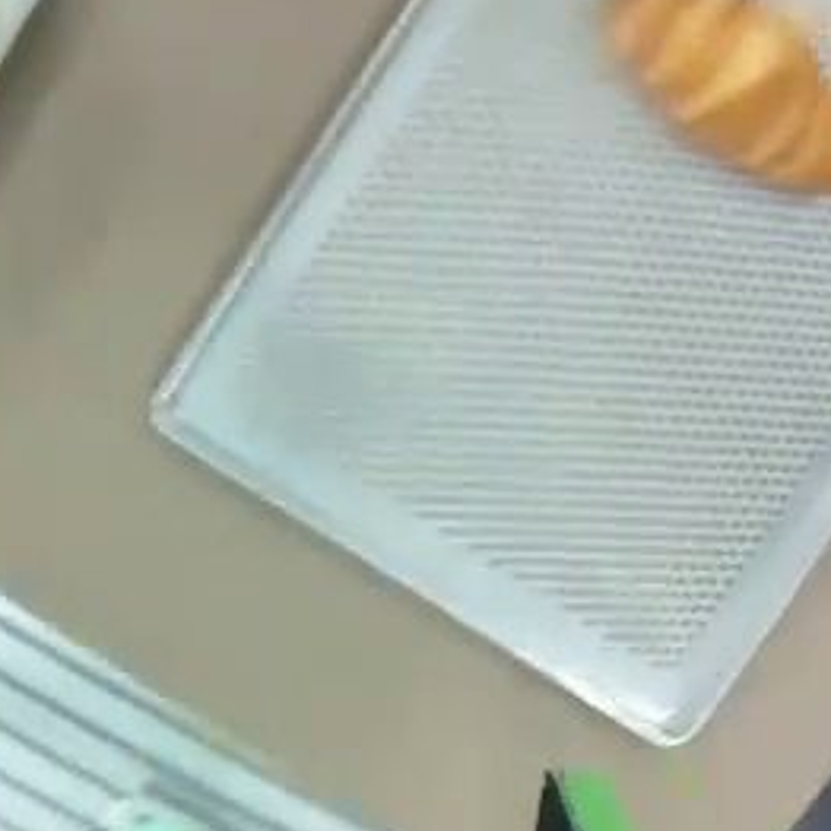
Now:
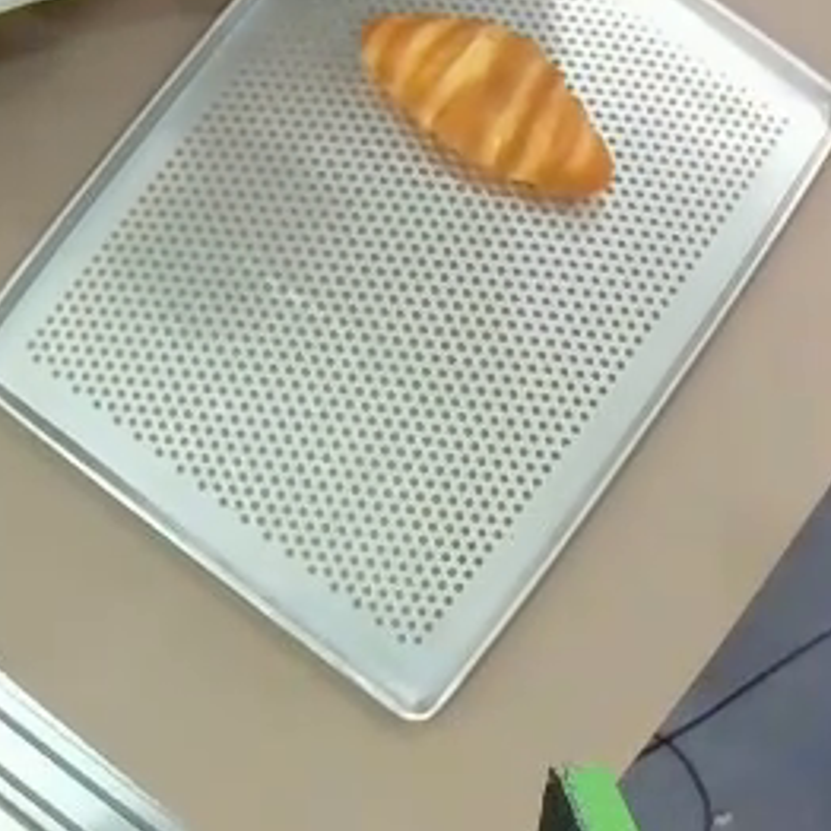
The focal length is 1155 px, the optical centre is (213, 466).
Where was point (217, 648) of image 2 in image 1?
[473, 695]
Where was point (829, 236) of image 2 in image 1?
out of view
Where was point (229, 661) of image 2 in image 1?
[487, 706]
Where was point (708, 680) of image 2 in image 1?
hidden
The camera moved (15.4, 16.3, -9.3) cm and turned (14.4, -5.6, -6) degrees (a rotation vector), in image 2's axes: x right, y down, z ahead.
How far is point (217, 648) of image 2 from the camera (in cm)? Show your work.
Same point in image 1: (473, 695)
Lens distortion: too large to triangulate
Estimated depth ≈ 57.2 cm
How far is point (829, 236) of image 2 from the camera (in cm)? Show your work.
Same point in image 1: out of view, so can't triangulate
Estimated depth ≈ 54.5 cm
